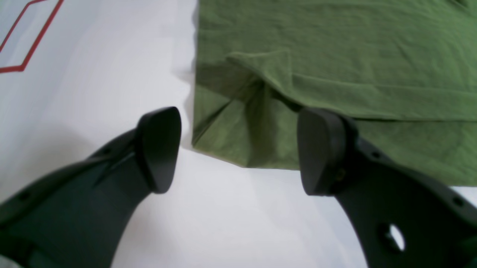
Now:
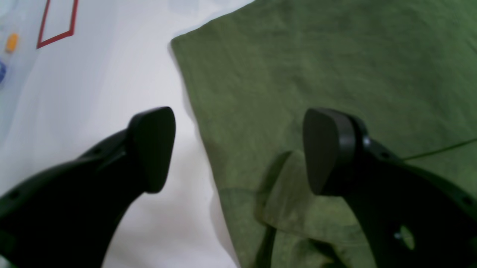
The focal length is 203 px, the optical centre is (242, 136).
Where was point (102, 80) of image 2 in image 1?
[37, 134]
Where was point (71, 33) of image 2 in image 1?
[22, 68]
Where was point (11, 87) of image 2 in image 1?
out of view
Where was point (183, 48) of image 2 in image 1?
hidden
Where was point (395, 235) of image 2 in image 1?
on the gripper
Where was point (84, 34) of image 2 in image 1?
[36, 75]
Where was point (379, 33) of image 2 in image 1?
hidden
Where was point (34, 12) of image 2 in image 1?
out of view
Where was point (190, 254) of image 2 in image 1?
out of view
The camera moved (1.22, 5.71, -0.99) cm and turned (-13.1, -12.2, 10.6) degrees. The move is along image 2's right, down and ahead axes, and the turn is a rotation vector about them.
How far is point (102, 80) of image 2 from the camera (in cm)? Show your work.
Match in image 1: (37, 134)
Lens distortion: small
Without the rotation = (37, 134) rotated by (13.1, 12.2, -10.6) degrees = (107, 120)
Parallax in y = 120 - 80 = 40 px
Pixels from centre = 120 - 136 = -16 px
Depth = (focal length * move down - pixels from centre * move ahead) / parallax = (203 * 5.71 - (-16) * (-0.99)) / 40 = (1159.13 - 15.84) / 40 = 1143.29 / 40 = 28.6 cm
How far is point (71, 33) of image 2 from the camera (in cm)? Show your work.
Match in image 1: (22, 68)
Lens distortion: too large to triangulate
Depth by eye ~ 31.8 cm
